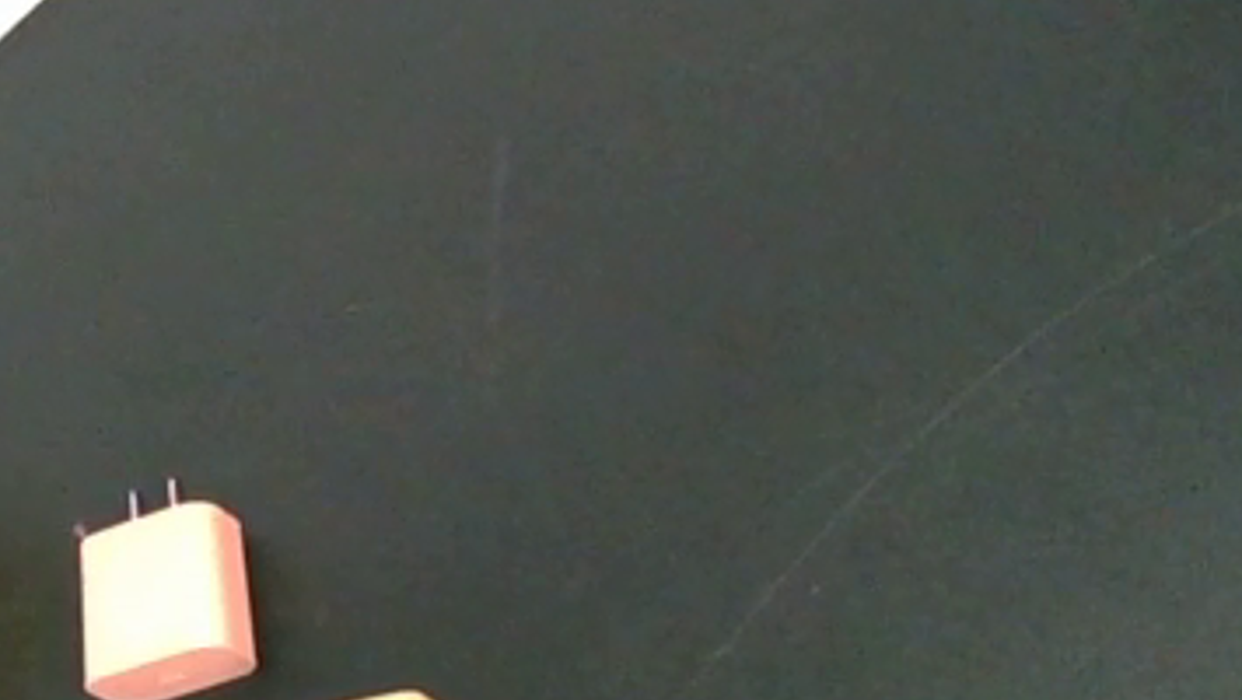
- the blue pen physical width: Not in this picture.
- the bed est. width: No bed in this image.
